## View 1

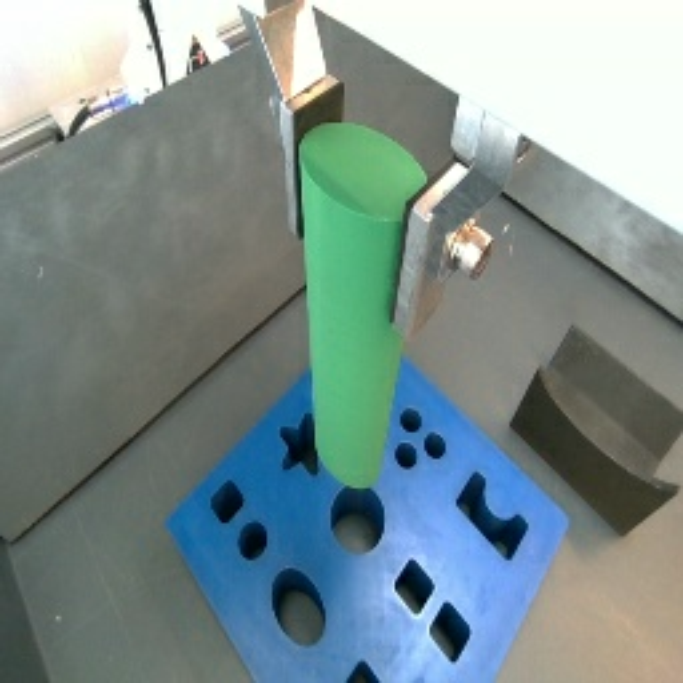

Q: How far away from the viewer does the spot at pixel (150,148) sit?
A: About 41 cm.
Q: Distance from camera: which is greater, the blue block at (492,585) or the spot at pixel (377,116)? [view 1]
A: The spot at pixel (377,116).
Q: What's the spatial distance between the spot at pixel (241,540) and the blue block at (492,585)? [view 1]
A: About 19 cm.
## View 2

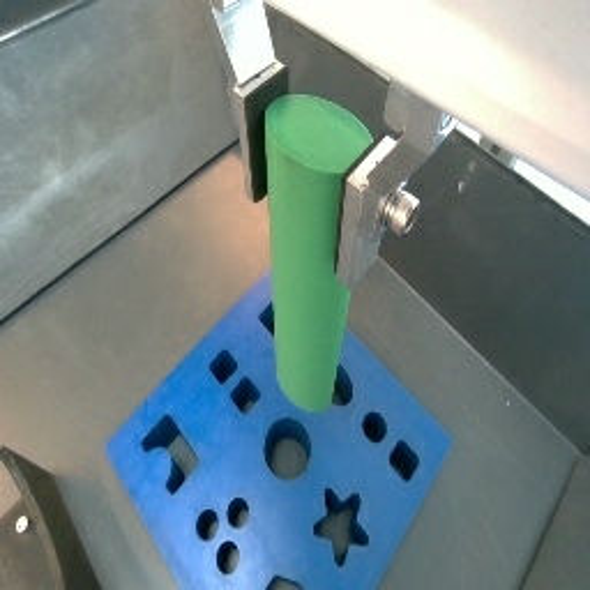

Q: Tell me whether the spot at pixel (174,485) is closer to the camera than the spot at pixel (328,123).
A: No.
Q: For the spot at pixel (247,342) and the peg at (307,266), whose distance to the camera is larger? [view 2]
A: The spot at pixel (247,342).
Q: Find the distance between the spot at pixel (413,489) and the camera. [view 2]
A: About 31 cm.
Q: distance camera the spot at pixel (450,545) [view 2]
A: About 34 cm.
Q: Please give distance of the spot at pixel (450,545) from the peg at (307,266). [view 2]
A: About 31 cm.
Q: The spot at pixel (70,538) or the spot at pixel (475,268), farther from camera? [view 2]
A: The spot at pixel (475,268).
